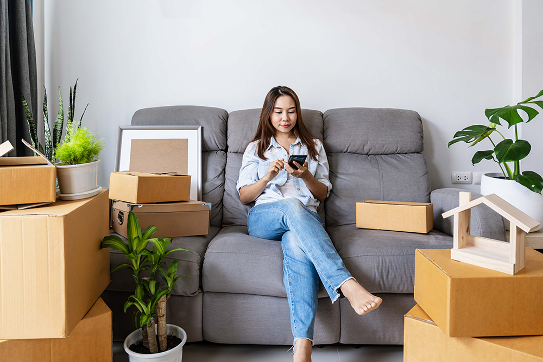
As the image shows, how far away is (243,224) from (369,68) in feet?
4.17

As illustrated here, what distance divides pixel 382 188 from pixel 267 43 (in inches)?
45.4

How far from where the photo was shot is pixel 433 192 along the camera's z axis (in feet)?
6.24

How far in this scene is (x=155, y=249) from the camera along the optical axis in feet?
4.16

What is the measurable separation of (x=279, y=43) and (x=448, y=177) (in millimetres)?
1394

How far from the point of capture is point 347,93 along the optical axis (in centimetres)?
228

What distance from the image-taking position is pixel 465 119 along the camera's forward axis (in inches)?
89.7

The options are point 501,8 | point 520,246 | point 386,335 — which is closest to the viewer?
point 520,246

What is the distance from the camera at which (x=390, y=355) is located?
1.43 meters

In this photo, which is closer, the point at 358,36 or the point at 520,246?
the point at 520,246

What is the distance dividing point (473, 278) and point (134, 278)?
115 cm

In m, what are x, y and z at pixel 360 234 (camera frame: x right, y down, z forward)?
(0.40, 0.24, 1.60)

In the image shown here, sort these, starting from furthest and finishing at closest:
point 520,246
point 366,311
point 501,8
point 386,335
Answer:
point 501,8
point 386,335
point 366,311
point 520,246

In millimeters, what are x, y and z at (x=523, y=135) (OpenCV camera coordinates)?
(1554, -282, 2189)

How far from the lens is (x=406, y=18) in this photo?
2.23 metres

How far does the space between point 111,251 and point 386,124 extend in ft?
5.18

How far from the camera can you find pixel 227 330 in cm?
141

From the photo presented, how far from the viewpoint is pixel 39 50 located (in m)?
2.29

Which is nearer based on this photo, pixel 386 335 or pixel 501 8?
pixel 386 335

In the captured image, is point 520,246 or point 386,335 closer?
point 520,246

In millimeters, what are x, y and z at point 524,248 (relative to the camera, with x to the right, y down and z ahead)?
(708, 190, 991)

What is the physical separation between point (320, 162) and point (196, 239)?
0.77m

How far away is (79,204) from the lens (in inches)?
43.1
